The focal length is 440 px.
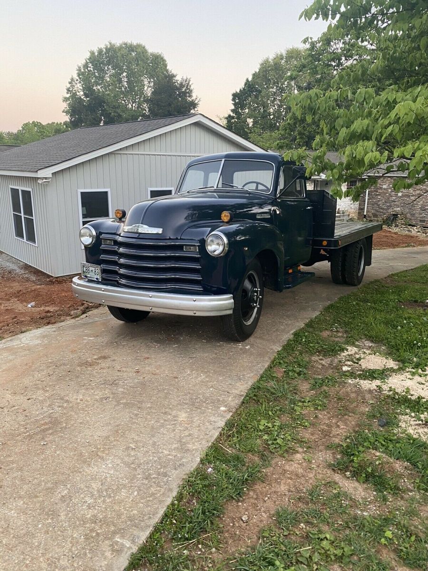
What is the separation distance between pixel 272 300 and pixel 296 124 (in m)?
9.81

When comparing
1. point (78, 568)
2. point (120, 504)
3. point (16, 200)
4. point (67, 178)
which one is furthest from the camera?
point (16, 200)

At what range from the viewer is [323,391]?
4352mm

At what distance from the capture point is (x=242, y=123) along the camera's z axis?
5003cm

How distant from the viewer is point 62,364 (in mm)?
4984

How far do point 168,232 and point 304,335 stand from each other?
2.26 meters

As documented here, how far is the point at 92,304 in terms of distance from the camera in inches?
321

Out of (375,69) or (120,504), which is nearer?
(120,504)

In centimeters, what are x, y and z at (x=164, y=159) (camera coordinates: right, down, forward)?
(-138, -348, 1231)

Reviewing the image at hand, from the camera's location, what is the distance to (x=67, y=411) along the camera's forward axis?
12.9 ft

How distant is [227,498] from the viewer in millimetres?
2887

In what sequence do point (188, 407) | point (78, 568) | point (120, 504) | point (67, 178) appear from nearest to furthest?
point (78, 568)
point (120, 504)
point (188, 407)
point (67, 178)

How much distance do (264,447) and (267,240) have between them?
268 centimetres

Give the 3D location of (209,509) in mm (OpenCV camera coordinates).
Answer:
(-28, 1397, 2770)

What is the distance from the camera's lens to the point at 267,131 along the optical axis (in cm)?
5153

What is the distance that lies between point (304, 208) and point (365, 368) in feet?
9.70

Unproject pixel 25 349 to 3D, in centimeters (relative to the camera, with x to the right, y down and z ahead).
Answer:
(-239, 81, 564)

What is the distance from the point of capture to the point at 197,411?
392 cm

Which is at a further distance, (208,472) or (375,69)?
(375,69)

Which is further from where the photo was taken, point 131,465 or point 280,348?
point 280,348

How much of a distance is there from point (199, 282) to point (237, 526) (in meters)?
2.63

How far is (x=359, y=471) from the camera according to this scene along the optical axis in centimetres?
314

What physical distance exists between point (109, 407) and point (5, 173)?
1004cm
